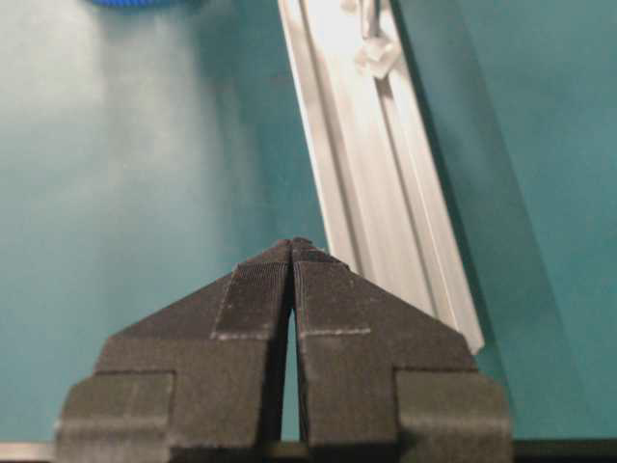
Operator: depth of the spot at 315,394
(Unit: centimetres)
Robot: 7.9 cm
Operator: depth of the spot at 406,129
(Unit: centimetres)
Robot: 31.1 cm
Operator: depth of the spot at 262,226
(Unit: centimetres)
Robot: 32.5 cm
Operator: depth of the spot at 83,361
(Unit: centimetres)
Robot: 31.6 cm
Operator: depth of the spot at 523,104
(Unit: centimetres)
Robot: 32.7 cm
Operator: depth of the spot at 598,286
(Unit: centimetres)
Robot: 29.4 cm
